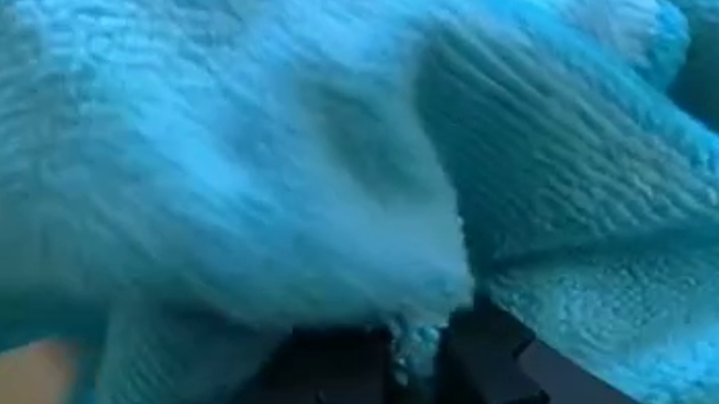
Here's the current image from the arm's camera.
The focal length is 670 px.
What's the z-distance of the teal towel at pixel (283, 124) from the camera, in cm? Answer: 9 cm from the camera.
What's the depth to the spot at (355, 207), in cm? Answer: Its depth is about 9 cm.
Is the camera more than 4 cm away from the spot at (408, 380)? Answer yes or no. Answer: yes
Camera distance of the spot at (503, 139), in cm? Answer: The depth is 10 cm.
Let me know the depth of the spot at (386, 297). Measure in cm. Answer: 8 cm.
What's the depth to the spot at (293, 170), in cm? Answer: 9 cm from the camera.
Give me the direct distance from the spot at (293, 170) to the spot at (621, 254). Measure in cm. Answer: My estimate is 5 cm.
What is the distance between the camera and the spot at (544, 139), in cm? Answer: 10 cm or so.
